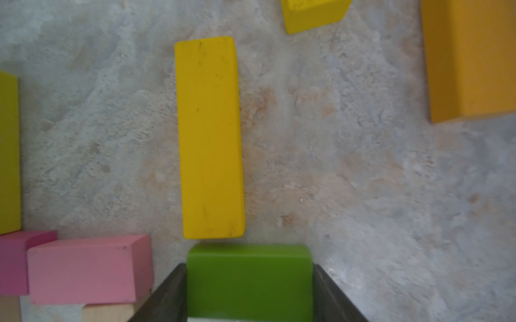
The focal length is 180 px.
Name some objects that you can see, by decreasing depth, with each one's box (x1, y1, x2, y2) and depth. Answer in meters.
1. pink block: [28, 235, 153, 305]; 0.084 m
2. yellow block: [175, 37, 245, 239]; 0.083 m
3. yellow block: [281, 0, 352, 34]; 0.079 m

